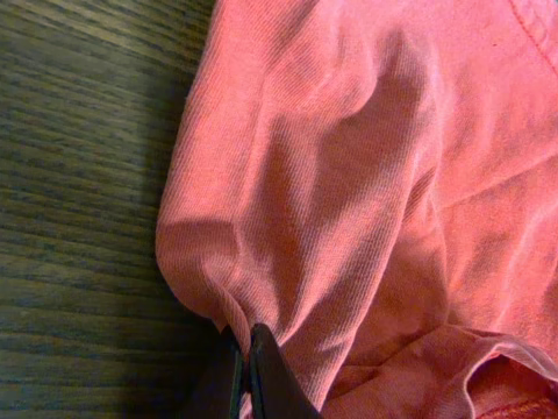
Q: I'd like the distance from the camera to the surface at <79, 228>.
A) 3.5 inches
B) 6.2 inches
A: A)
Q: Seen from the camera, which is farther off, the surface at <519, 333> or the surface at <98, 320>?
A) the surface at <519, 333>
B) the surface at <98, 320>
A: A)
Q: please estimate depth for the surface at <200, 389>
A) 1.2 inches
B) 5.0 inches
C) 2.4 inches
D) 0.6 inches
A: C)
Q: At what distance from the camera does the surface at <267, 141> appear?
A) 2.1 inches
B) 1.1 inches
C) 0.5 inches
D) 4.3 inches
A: D)
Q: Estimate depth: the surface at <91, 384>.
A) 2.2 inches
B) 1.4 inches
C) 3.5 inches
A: C)
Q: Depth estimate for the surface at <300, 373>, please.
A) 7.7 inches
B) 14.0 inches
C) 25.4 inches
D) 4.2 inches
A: D)
